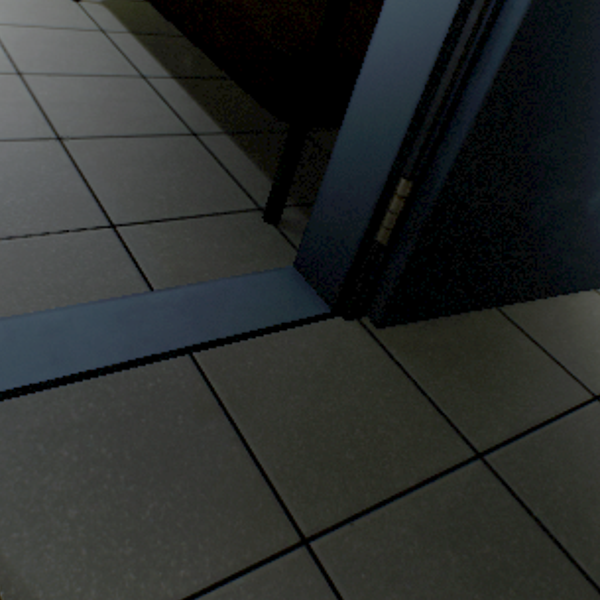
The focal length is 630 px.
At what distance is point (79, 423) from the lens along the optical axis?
1246 mm

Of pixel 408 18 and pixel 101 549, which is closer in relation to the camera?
pixel 101 549

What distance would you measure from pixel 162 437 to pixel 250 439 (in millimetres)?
183

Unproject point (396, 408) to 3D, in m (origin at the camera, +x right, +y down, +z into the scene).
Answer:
(0.22, 0.25, 1.53)

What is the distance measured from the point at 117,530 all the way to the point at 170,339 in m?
0.45

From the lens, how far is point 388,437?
145cm

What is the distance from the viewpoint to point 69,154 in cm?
196

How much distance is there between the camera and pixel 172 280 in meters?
1.64

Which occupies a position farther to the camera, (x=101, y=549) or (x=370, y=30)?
(x=370, y=30)

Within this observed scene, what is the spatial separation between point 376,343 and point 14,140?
1.29m

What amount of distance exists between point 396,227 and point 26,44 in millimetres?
1907

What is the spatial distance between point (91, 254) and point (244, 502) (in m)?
0.78

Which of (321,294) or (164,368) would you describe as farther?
(321,294)

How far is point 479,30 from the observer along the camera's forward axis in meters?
1.24

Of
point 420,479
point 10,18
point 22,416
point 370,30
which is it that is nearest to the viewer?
point 22,416

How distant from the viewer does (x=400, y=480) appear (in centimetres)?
137

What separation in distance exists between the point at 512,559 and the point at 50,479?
90 cm

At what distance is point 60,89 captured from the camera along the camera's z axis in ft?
7.47

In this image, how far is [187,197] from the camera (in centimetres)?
196

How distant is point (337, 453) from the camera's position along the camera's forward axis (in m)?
1.38

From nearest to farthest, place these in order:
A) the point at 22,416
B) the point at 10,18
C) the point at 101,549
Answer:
the point at 101,549, the point at 22,416, the point at 10,18

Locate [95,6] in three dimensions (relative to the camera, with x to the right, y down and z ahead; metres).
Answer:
(-1.06, -1.51, 3.07)

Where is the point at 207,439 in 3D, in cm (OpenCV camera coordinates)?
(-19, 28, 131)
